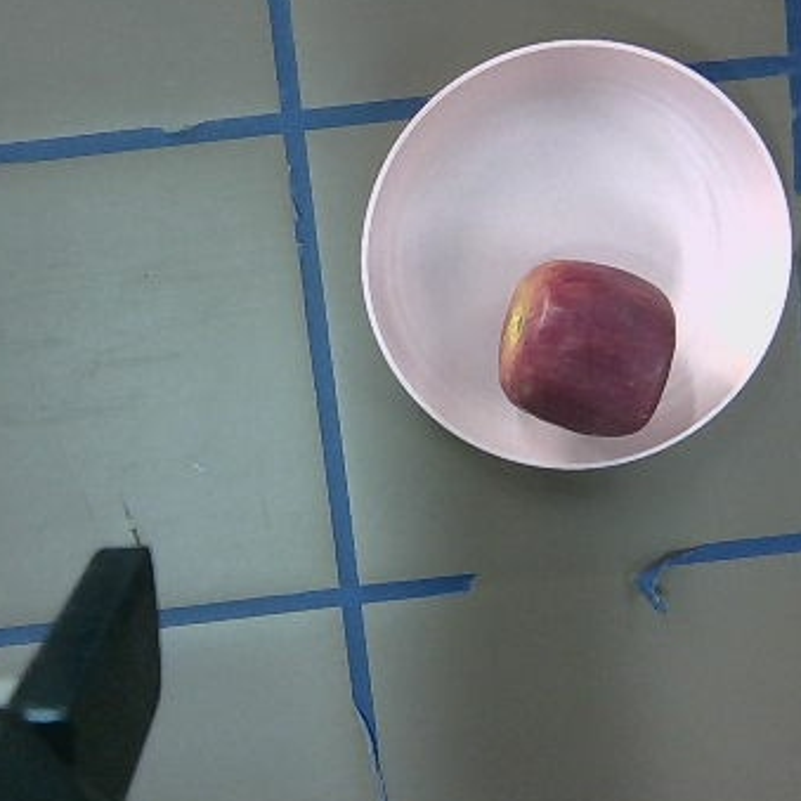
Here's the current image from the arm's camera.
The forward distance from the fingertips along the tool axis to the apple is 296 mm.
The forward distance from the fingertips along the tool axis to the bowl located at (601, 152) is 370 mm.
For the fingers to point right at the bowl, the wrist-cam view says move up.
